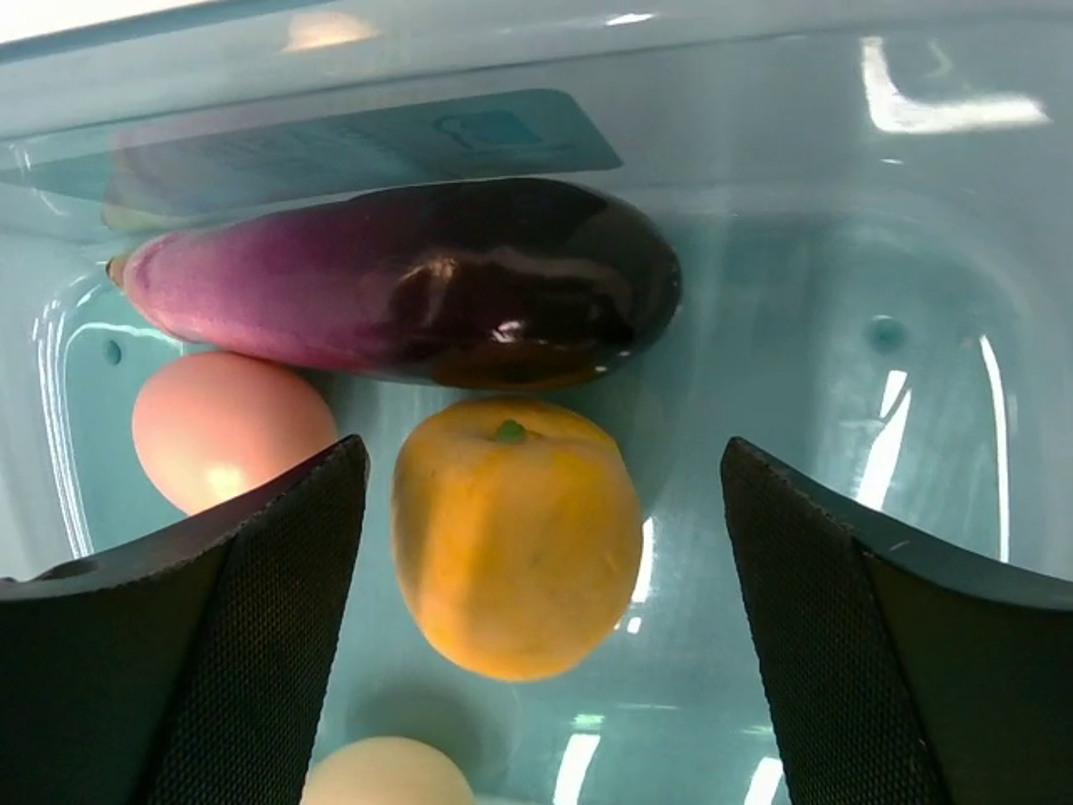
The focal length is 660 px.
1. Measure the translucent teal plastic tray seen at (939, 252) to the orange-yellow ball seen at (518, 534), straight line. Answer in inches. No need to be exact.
4 inches
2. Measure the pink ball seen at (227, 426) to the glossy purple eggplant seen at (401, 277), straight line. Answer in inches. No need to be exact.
3 inches
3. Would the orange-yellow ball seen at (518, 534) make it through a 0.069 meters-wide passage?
Yes
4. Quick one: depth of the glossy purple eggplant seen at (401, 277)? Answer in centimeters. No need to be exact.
13 centimeters
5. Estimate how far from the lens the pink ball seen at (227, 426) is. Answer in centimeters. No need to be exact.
16 centimeters
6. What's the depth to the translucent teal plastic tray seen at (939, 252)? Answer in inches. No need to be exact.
6 inches
